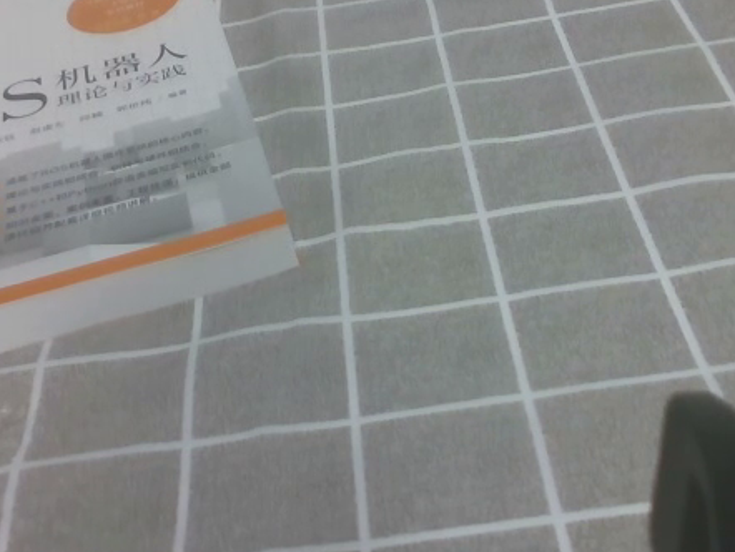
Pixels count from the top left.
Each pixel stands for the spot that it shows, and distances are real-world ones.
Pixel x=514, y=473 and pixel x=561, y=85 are 0.171m apart.
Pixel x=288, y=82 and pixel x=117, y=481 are 0.190m apart.
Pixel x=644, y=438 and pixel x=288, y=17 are 0.261m apart.
